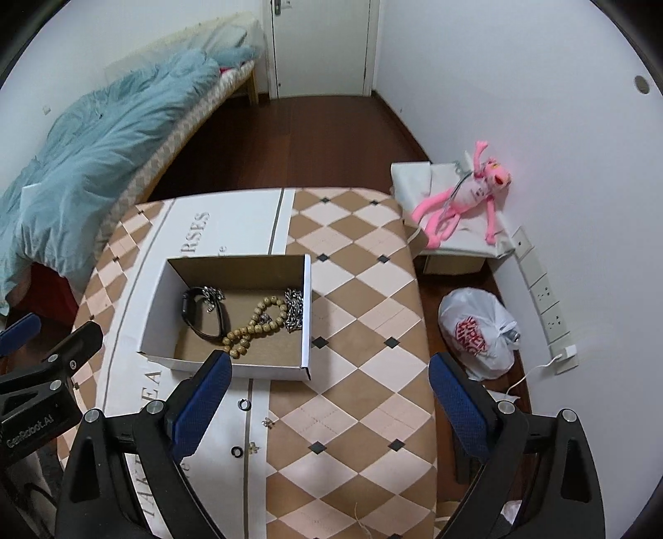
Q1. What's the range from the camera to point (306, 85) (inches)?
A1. About 69.8 inches

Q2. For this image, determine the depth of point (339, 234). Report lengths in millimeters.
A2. About 372 millimeters

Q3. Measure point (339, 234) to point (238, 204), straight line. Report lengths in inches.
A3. About 7.4 inches

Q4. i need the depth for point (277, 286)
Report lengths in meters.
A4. About 0.312 meters

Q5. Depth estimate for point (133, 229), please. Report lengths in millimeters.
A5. About 382 millimeters

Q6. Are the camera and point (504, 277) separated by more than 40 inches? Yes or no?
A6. No

